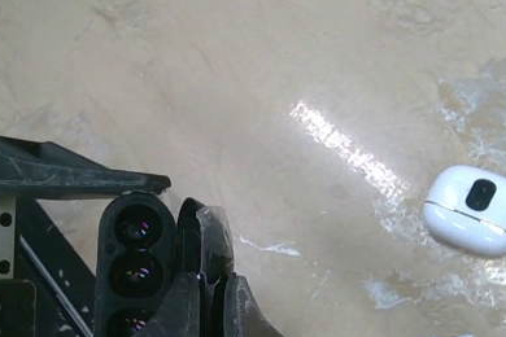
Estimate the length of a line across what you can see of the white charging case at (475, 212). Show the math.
Actual size ≈ 4.5 cm
Endpoints: (461, 248), (492, 172)
Size in the image = √((492 - 461)² + (248 - 172)²) = 82 px
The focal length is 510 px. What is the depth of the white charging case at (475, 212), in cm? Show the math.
Depth = focal length × actual size / size in the image = 510 × 4.5 / 82 = 28.0 cm
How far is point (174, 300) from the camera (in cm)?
11.9
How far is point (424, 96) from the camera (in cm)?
32.6
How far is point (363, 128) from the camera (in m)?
0.339
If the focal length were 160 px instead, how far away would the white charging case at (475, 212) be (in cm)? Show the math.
Depth = focal length × actual size / size in the image = 160 × 4.5 / 82 = 8.8 cm
